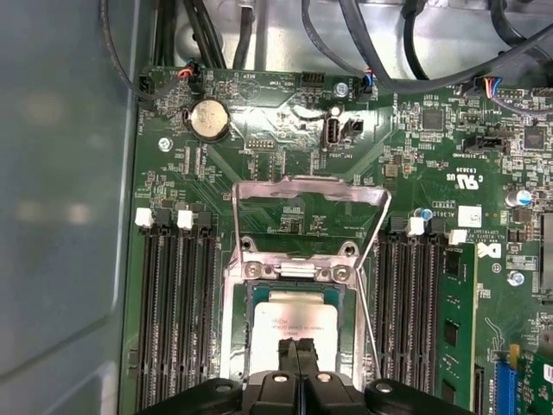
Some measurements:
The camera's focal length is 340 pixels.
the open socket near [236, 322] z distance from camera: 7 inches
lens-to-cpu near [291, 322] distance: 7 inches
the cpu near [291, 322] / the open socket near [236, 322] distance: 1 inch
